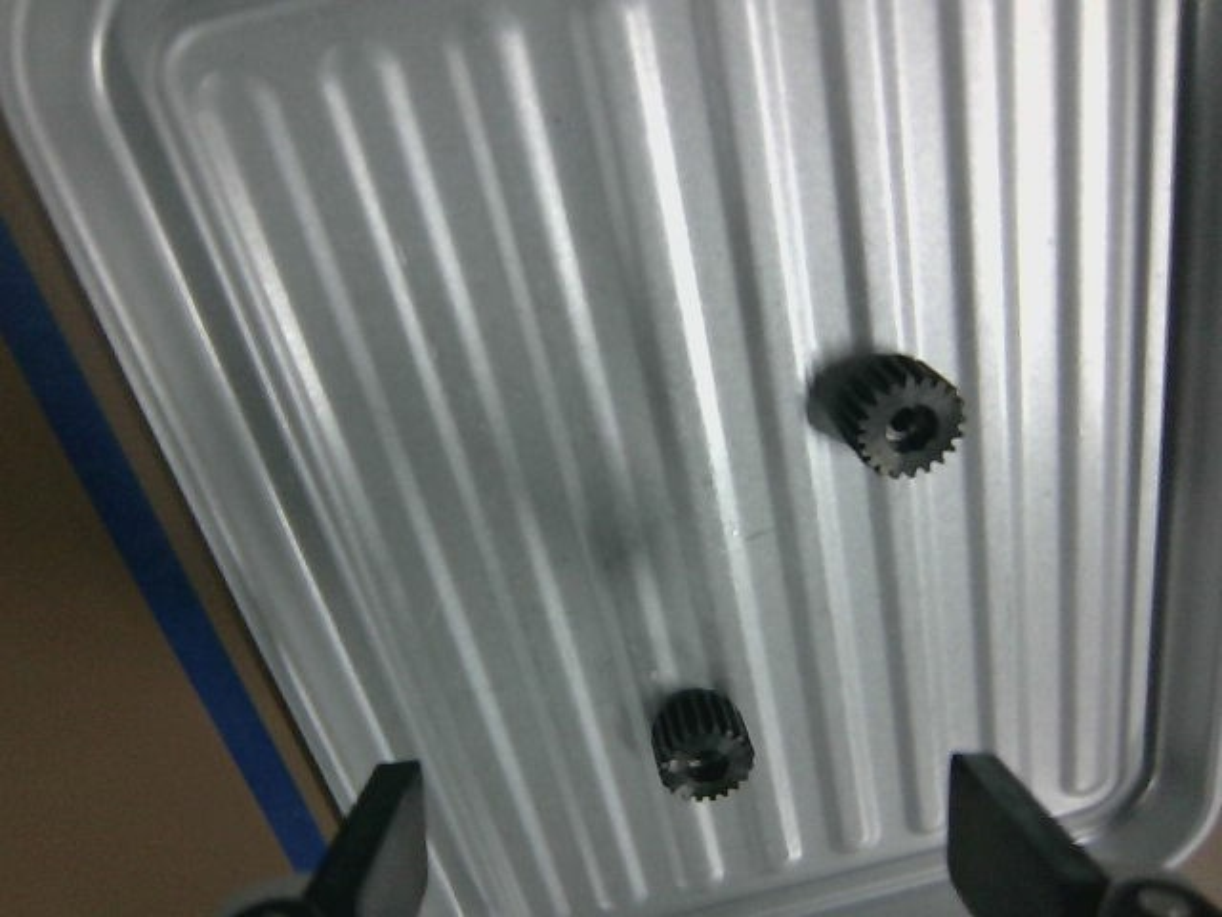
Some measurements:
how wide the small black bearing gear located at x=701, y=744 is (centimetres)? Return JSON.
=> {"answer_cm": 2.0}
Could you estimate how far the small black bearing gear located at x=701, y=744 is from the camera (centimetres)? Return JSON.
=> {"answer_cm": 18.9}
